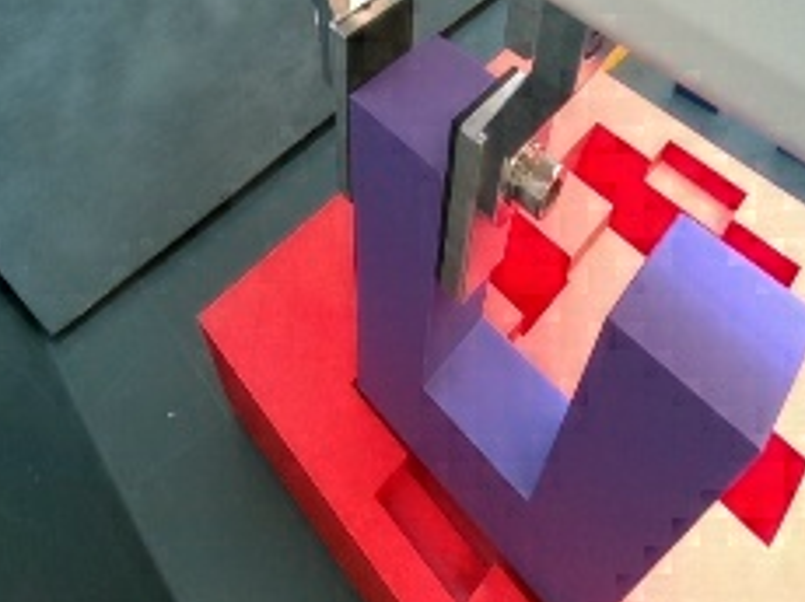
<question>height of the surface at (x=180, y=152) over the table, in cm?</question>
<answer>3.0</answer>
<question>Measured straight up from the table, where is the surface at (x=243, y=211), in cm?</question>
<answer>0.0</answer>
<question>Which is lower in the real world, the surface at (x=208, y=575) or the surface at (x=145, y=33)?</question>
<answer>surface at (x=208, y=575)</answer>
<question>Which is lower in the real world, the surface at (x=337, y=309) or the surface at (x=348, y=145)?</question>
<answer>surface at (x=337, y=309)</answer>
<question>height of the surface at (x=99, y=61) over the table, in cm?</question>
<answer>6.8</answer>
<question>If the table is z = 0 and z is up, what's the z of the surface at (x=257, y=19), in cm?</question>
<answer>5.3</answer>
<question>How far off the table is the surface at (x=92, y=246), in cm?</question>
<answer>2.1</answer>
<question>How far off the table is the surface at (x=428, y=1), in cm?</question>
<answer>2.3</answer>
